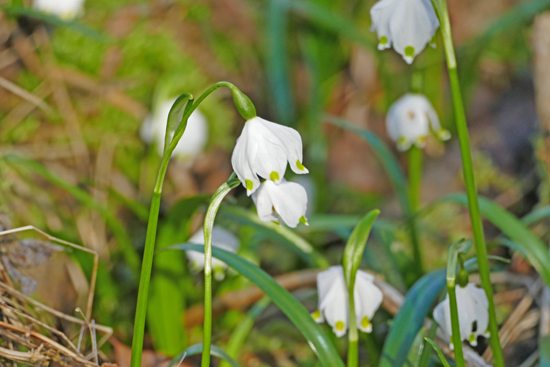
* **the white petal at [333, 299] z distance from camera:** 22 centimetres.
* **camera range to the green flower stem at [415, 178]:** 33 centimetres.
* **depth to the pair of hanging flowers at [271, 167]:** 19 centimetres.
